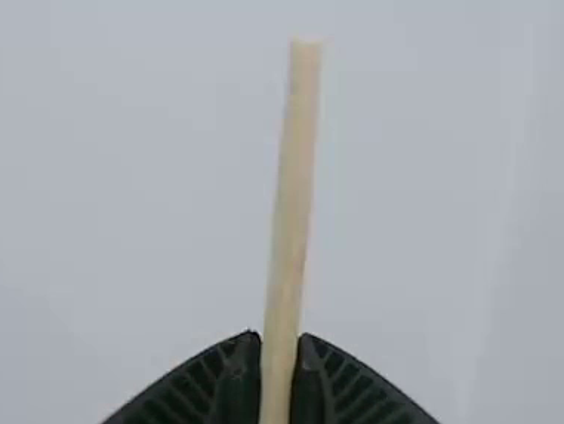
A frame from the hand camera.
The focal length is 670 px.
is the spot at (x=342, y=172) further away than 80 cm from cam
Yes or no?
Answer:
no
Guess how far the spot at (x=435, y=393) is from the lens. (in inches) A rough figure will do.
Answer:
Maybe 24 in.
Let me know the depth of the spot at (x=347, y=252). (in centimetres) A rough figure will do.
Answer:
Looks like 54 cm.
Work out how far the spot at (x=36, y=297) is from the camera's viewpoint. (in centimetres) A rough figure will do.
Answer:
Somewhere near 46 cm.
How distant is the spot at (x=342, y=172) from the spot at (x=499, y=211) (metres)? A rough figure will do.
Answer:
Straight line: 0.17 m.
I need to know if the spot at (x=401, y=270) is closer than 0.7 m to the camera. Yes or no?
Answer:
yes
